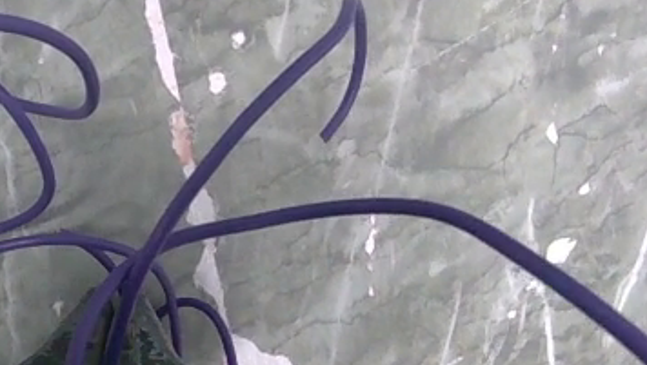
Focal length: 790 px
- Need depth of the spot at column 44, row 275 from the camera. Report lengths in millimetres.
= 139
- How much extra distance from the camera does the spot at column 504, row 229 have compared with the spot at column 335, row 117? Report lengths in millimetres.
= 28
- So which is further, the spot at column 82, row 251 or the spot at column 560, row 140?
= spot at column 560, row 140
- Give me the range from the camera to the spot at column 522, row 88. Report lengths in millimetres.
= 183
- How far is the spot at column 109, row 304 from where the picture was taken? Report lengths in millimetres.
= 130
